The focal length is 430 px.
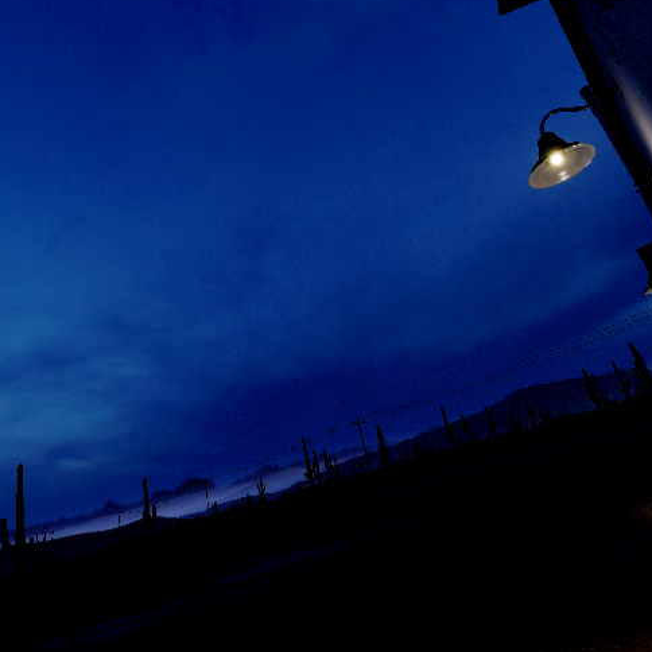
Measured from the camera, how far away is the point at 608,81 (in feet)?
10.3

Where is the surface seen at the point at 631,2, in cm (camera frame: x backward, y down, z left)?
(-178, -140, -131)

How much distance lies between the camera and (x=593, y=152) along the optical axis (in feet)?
9.72

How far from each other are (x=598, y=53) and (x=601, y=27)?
842 mm

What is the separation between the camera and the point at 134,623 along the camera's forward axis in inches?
476

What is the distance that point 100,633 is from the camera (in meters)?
12.0

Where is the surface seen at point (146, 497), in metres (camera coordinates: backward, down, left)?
(-54.01, 20.90, 21.97)

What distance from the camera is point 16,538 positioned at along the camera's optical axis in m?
34.8

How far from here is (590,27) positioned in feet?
8.07

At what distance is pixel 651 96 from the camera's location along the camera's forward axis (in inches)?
72.1

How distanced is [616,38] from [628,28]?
0.28 feet

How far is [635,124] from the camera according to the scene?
9.89 ft

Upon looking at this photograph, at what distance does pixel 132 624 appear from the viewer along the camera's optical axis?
11.9 m

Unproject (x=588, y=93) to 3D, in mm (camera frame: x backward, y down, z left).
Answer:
(-4535, -2528, -2843)
